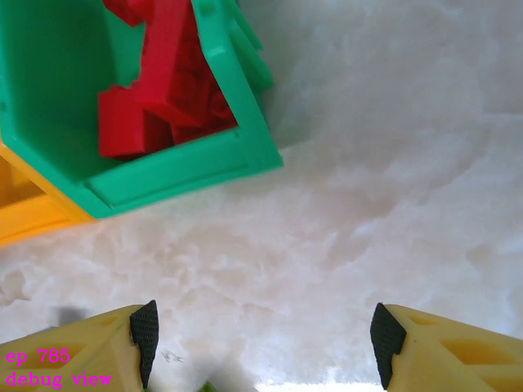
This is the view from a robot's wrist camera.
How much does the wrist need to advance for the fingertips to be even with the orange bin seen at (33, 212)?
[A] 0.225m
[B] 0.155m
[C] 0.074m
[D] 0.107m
[D] 0.107m
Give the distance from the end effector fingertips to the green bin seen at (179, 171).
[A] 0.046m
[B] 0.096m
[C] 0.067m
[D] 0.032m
[B] 0.096m
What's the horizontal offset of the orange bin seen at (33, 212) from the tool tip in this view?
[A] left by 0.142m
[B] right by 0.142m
[A] left by 0.142m
